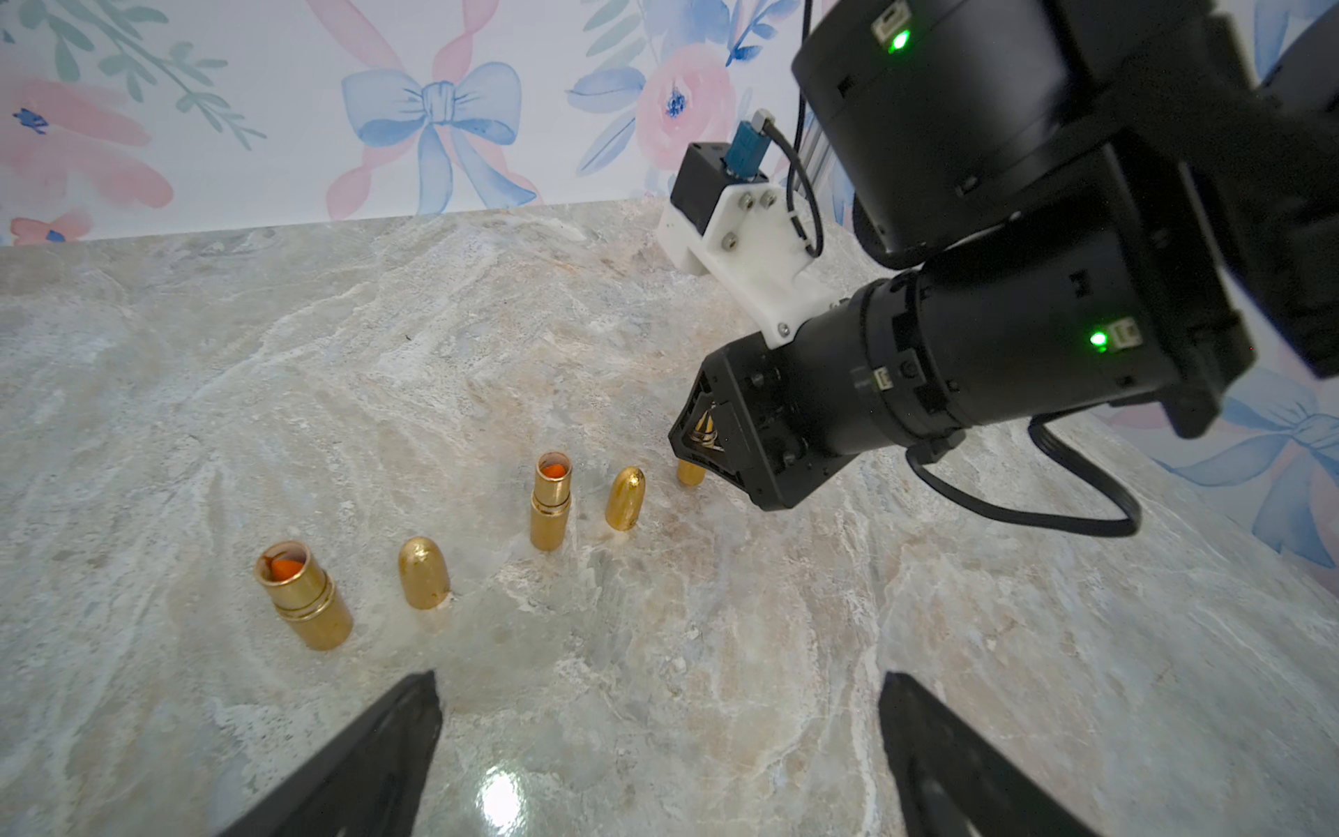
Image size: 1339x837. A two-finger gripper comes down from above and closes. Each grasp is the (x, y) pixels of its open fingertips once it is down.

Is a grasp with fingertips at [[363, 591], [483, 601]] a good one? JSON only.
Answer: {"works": false, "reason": "blocked"}

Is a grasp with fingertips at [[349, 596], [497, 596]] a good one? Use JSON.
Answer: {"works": false, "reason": "blocked"}

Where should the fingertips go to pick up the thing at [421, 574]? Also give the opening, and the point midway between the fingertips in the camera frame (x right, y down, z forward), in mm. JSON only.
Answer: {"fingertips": [[379, 605], [472, 567]], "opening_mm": 40, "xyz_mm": [-108, 71, 219]}

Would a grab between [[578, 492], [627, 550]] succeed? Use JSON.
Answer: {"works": false, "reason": "slips"}

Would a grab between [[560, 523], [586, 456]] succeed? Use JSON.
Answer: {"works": false, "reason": "misses"}

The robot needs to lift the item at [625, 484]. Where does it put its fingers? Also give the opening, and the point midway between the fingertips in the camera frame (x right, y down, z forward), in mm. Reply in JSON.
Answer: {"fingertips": [[596, 465], [657, 551]], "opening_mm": 62, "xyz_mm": [-20, 45, 271]}

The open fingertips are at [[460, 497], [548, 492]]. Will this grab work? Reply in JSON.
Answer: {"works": false, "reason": "finger_hits_object"}

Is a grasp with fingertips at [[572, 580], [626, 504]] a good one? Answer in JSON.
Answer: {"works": false, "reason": "misses"}

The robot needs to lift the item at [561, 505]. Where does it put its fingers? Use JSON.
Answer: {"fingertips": [[510, 502], [591, 509]]}

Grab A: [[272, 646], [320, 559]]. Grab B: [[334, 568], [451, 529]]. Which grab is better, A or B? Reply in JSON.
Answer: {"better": "A", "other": "finger_hits_object"}

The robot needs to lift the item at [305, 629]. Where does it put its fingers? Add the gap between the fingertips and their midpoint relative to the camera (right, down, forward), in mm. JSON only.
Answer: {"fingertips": [[251, 642], [363, 565]], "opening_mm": 41, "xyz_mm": [-138, 66, 185]}

